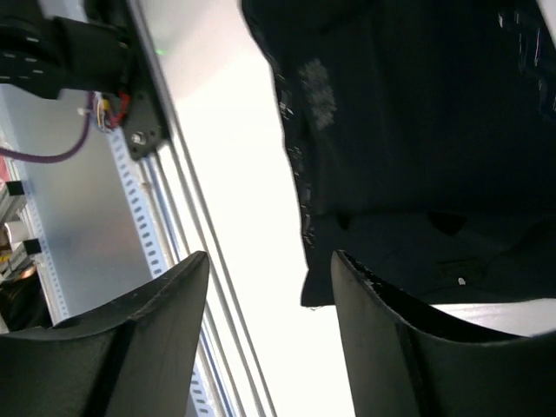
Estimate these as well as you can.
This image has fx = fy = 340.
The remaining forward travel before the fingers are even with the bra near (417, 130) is 0.069 meters.
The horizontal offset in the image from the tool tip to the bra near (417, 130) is 0.079 meters right.
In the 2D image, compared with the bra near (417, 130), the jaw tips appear lower.
